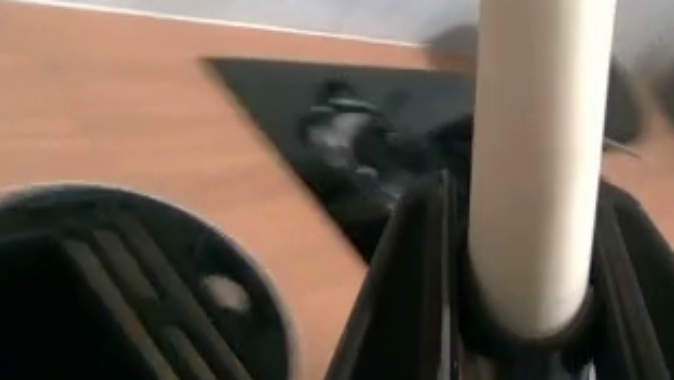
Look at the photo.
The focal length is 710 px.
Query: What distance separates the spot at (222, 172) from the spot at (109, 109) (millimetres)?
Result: ~110 millimetres
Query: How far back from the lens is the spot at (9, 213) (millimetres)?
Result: ~287 millimetres
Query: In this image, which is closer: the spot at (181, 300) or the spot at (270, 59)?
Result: the spot at (181, 300)
